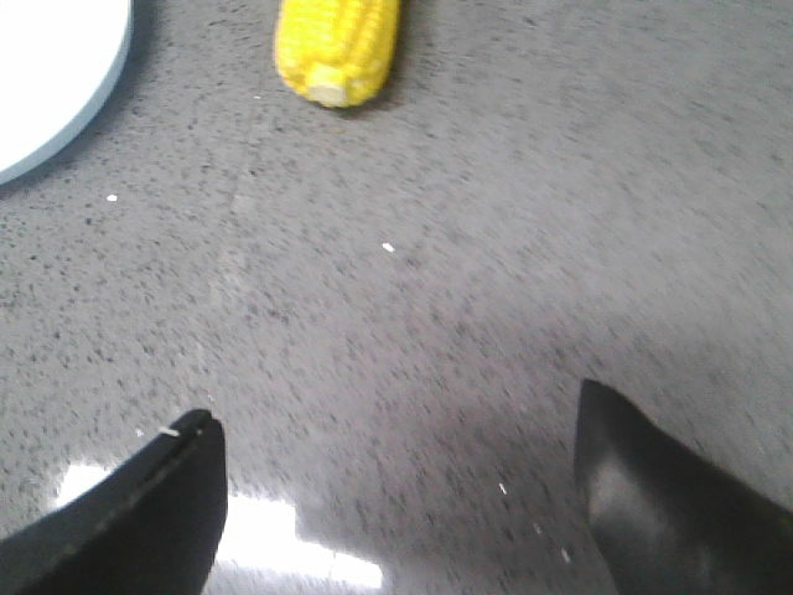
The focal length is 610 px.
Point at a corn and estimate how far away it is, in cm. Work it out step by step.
Location: (335, 44)
Endpoints: (275, 53), (392, 53)
Span in the image = 392 − 275 = 117 px
Physical span ≈ 5.0 cm
Distance = focal length × physical span ÷ span in the image = 610 × 5.0 ÷ 117 = 26.1 cm
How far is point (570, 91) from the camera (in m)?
0.287
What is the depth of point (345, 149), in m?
0.281
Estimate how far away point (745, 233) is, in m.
0.264
